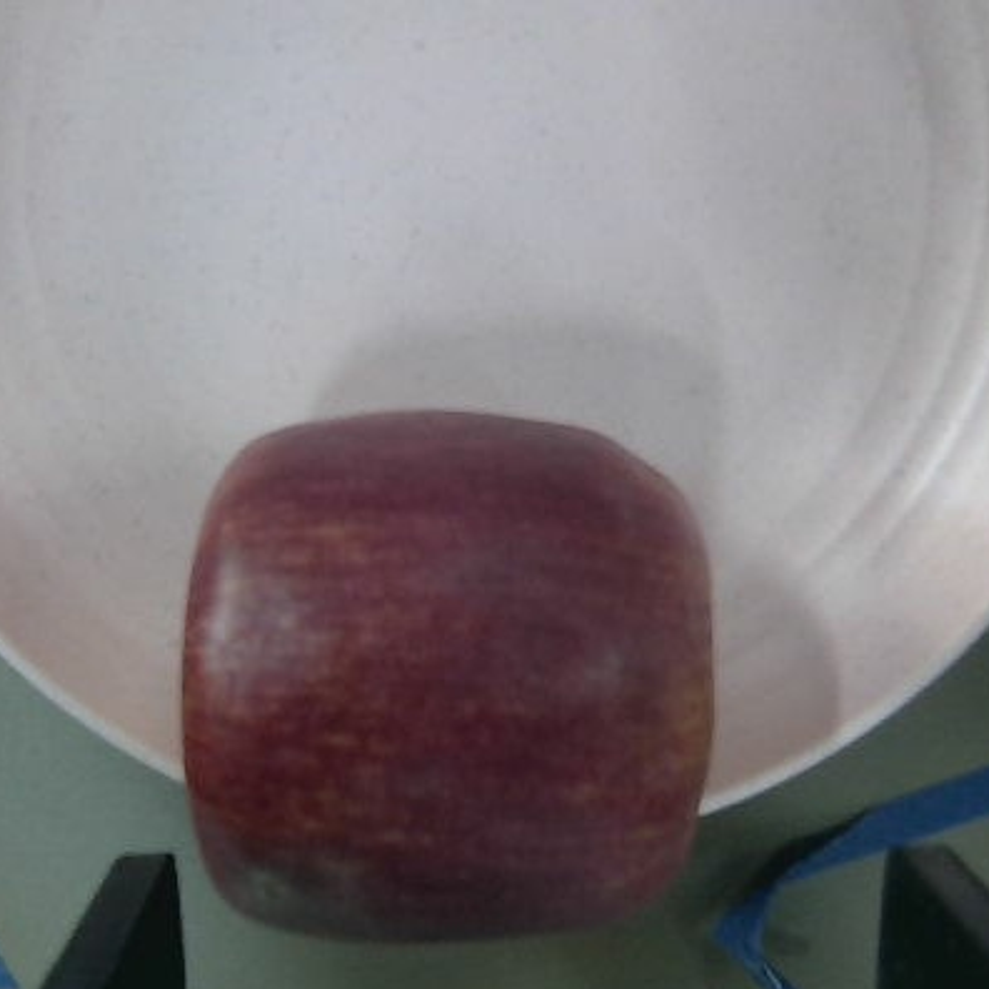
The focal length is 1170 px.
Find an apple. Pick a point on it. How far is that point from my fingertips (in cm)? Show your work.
Where the fingertips would meet: at (529, 878), depth ≈ 15.9 cm
Apple: at (450, 663), depth ≈ 13.5 cm
Ahead = object depth − fingertip depth = 13.5 − 15.9 = -2.4 cm
Right of the fingertips ≈ -1.1 cm
Down from the fingertips ≈ -3.1 cm
Straight-line distance = √(ahead² + right² + down²) = √((-2.4)² + (-1.1)² + (-3.1)²) = 4.1 cm
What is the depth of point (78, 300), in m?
0.189
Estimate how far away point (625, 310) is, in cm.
18.6
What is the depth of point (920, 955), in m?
0.133
